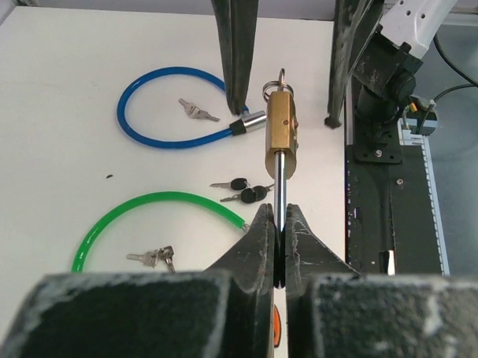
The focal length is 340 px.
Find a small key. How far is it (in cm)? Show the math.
Location: (147, 259)
Edges: (128, 258), (157, 258)
Size in pixels = 157 - 128 = 29 px
Real size ~ 3.9 cm
Distance from the camera = focal length * real size / size in pixels = 340 * 3.9 / 29 = 45.7 cm
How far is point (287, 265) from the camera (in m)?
0.084
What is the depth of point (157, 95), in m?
0.590
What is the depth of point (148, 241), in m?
0.454
